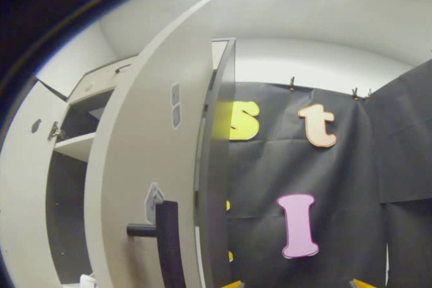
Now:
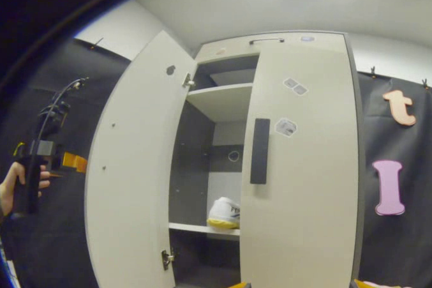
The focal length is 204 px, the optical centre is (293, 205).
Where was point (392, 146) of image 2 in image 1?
[305, 174]
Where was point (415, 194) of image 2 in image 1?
[332, 229]
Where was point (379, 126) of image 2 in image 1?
[290, 150]
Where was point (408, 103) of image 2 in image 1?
[328, 119]
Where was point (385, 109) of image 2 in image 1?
[299, 129]
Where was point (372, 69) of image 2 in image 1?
[291, 80]
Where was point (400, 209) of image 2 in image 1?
[313, 249]
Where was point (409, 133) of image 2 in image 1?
[328, 157]
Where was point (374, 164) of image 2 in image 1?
[279, 200]
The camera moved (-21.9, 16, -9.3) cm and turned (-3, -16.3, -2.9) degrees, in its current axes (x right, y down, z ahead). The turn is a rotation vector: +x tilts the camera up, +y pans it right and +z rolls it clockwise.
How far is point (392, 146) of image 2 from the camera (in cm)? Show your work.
Match in image 1: (305, 174)
Lens distortion: too large to triangulate
Depth by eye ≈ 96.3 cm
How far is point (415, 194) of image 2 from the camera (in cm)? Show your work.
Match in image 1: (332, 229)
Lens distortion: too large to triangulate
Depth by eye ≈ 94.2 cm
